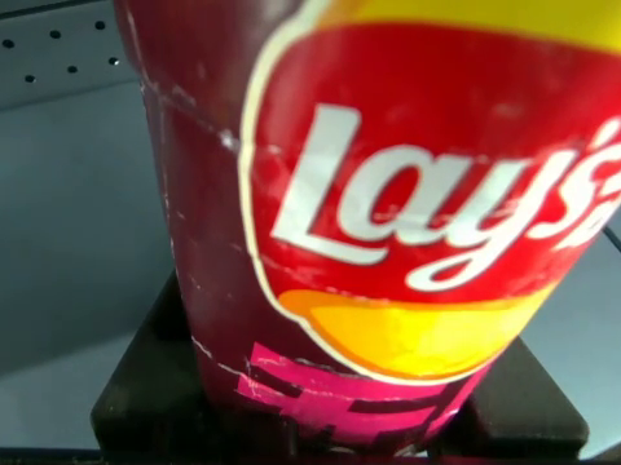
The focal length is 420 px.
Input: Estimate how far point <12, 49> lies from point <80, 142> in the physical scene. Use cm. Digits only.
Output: 6.1
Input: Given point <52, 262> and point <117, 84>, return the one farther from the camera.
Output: point <117, 84>
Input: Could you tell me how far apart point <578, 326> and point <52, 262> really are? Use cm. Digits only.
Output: 26.2
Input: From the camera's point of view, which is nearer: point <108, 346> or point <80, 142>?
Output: point <108, 346>
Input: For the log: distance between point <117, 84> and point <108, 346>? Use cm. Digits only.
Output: 16.8
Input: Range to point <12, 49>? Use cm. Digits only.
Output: 22.3
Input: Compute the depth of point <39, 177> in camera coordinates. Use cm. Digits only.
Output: 22.4
